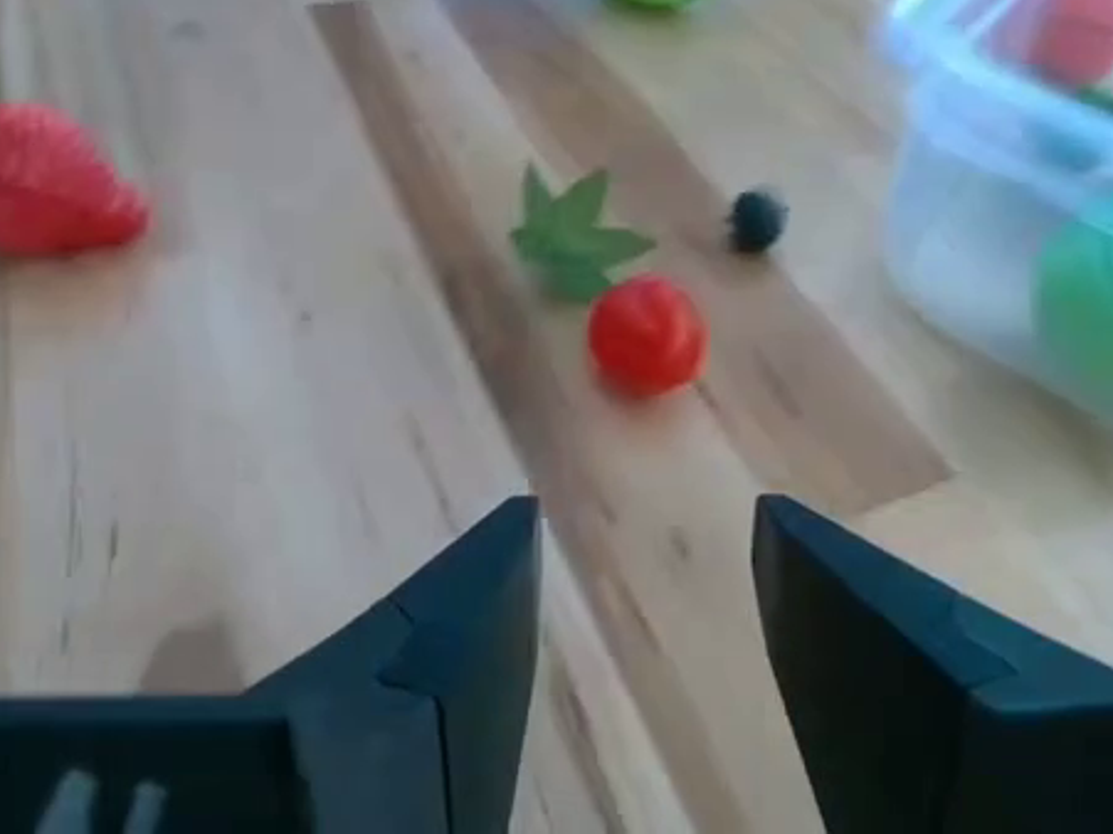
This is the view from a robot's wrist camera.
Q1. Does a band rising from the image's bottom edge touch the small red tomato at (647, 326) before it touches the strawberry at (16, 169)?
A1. Yes

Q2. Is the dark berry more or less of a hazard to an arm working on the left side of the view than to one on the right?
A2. Less

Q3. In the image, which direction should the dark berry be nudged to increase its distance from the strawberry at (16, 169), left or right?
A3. Right

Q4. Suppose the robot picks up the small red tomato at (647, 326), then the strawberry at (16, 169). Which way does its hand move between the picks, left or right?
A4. Left

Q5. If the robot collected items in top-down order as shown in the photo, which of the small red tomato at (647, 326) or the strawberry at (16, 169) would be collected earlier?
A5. The strawberry

